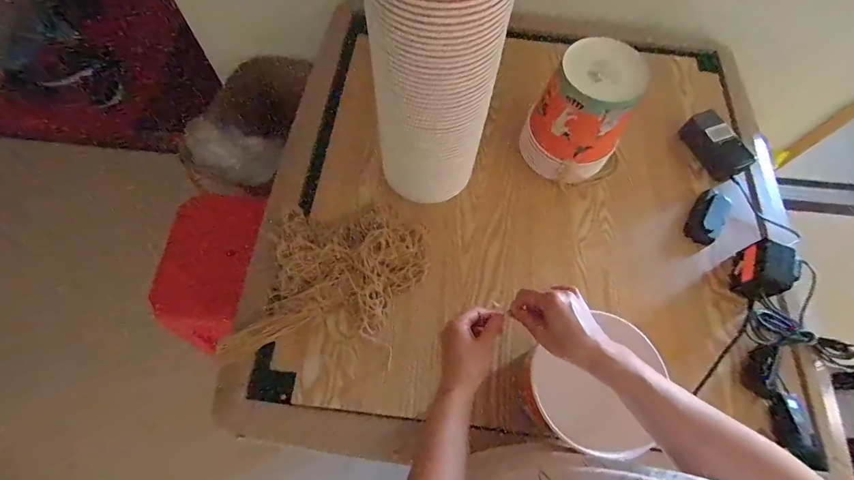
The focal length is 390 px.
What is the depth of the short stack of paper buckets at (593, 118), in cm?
65.0
